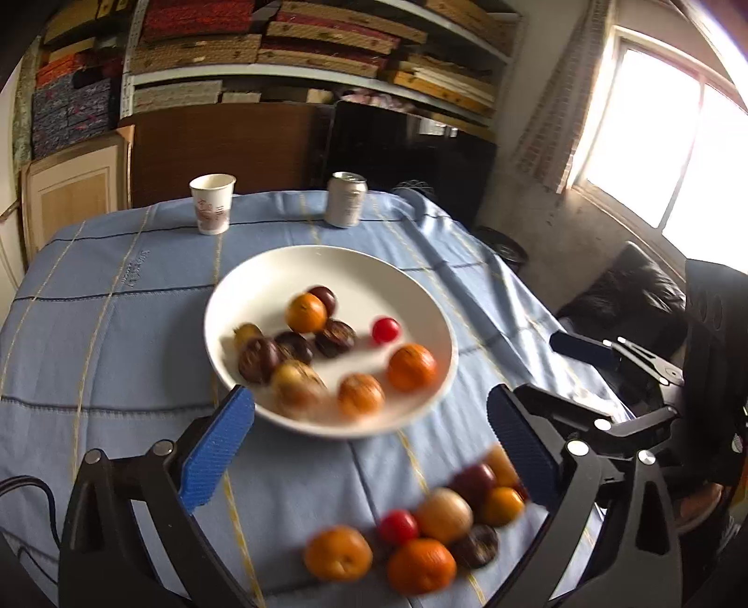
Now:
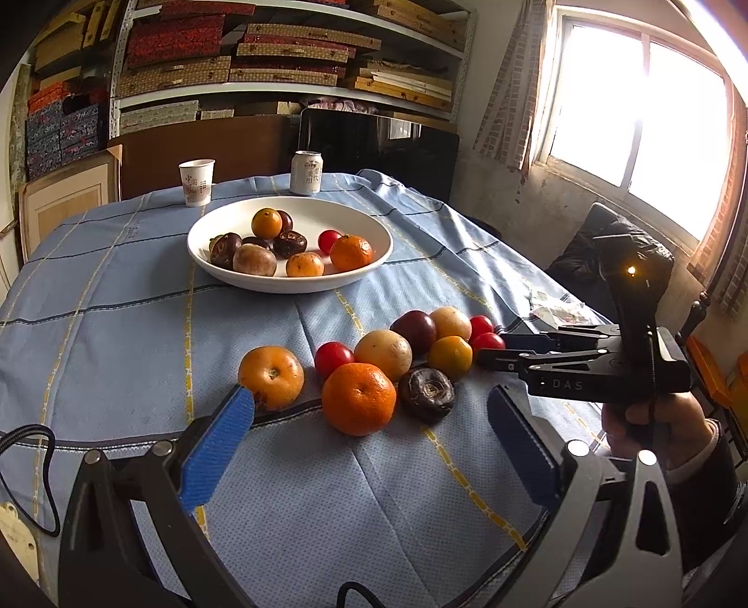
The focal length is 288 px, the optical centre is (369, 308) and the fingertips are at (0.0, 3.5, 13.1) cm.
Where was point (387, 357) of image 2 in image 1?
[450, 530]
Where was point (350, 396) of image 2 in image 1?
[418, 583]
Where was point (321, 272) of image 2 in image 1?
[380, 407]
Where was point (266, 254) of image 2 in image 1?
[314, 388]
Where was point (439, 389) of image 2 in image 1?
[489, 549]
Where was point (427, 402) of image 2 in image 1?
[478, 561]
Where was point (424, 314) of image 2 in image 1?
[483, 463]
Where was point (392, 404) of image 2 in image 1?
[450, 575]
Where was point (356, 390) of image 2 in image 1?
[424, 578]
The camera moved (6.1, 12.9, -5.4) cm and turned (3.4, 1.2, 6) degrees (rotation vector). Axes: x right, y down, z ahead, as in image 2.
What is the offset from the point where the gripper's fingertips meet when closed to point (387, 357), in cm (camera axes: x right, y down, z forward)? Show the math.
In image 1: (450, 530)
Lens distortion: too large to triangulate
Estimated depth ~ 20.6 cm
Right of the camera = (x - centre x) * depth / focal length = (387 - 369) * 20.6 / 288 = 1.3 cm
Down from the camera = (y - centre y) * depth / focal length = (357 - 308) * 20.6 / 288 = 3.5 cm
From the fingertips = (right, down, depth) - fingertips = (1.3, 3.5, 20.6) - (0.0, 3.5, 13.1) = (1.3, 0.0, 7.5) cm
Between the fingers? no
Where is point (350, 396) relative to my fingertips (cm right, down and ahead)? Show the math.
In image 1: (418, 583)
Lens distortion: too large to triangulate
Estimated depth ~ 16.1 cm
Right of the camera ~ -1.1 cm
Down from the camera ~ 5.1 cm
From the fingertips = (right, down, depth) - fingertips = (-1.1, 5.1, 16.1) - (0.0, 3.5, 13.1) = (-1.1, 1.6, 3.0) cm
Between the fingers? no
